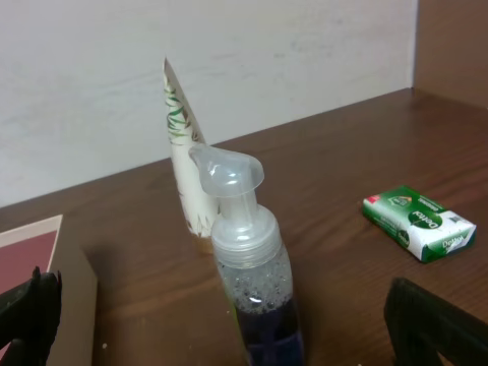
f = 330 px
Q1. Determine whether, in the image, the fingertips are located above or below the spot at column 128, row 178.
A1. below

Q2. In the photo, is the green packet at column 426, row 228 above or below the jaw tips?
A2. above

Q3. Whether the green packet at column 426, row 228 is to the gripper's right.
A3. yes

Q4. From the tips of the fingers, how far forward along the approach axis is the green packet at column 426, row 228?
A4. roughly 7.3 in

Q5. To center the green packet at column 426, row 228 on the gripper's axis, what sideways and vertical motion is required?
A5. right by 7.3 in, down by 3.6 in

